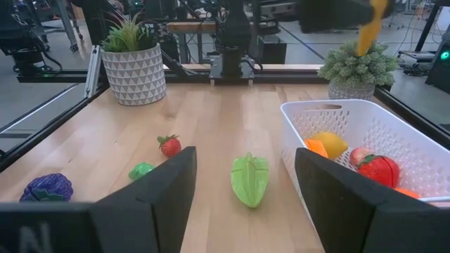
Should the operator aim the camera further right or left to push the red tomato located at (378, 168) out of the frame sooner?
Left
Which is nearer the right edge of the frame, the red tomato located at (378, 168) or the strawberry located at (169, 143)?
The red tomato
